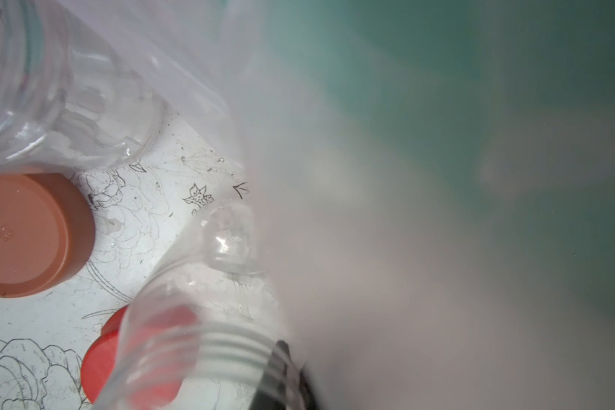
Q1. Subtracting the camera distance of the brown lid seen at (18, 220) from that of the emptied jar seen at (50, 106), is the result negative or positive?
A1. negative

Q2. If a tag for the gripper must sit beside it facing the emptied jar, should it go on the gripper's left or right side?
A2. left

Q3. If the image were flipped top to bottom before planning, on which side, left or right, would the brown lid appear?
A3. left

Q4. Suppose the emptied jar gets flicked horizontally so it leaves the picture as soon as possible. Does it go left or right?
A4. left

